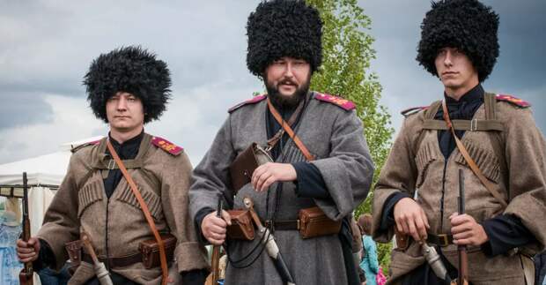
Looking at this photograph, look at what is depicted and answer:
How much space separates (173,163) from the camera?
4.74m

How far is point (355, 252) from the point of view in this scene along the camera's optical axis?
4312 mm

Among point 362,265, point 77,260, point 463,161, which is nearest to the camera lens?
point 463,161

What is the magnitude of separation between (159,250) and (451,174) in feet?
6.44

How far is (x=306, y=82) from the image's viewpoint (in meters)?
4.32

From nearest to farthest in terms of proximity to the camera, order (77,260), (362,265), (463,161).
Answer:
1. (463,161)
2. (77,260)
3. (362,265)

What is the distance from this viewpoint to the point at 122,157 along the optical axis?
4.82m

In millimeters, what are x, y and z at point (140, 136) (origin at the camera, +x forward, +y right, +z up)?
(4898, -962, 45)

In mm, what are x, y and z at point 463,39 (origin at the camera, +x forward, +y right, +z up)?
(4000, 1130, 611)

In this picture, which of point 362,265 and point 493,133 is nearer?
point 493,133

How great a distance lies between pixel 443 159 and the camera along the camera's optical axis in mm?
3918

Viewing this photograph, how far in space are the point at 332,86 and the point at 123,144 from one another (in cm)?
1301

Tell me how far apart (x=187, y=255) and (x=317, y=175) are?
1.14m

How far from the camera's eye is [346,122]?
4191 mm

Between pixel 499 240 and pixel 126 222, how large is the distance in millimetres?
2400

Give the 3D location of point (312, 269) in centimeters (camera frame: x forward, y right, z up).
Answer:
(399, 23, -75)

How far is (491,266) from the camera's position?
3.71 meters

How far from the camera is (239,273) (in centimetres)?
417

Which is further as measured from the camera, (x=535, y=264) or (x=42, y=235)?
(x=42, y=235)

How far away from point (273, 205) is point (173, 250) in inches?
36.7

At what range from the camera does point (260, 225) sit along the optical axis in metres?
4.03

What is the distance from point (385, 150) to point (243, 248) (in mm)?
13550

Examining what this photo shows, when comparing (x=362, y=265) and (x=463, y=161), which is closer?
(x=463, y=161)
